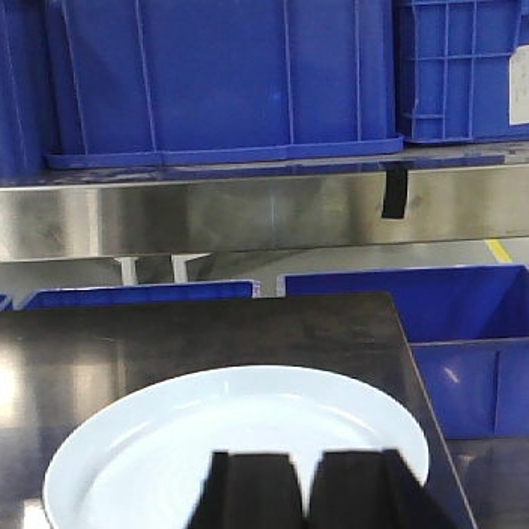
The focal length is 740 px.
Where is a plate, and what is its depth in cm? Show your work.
Pixel: (126, 475)
Edges: (53, 527), (385, 394)
Apparent size = √((385 - 53)² + (527 - 394)²) = 358 px
Real size ≈ 18.5 cm
Distance = focal length · real size / apparent size = 740 · 18.5 / 358 = 38.2 cm
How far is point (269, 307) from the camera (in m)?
0.61
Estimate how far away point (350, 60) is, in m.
0.73
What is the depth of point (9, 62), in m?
0.65
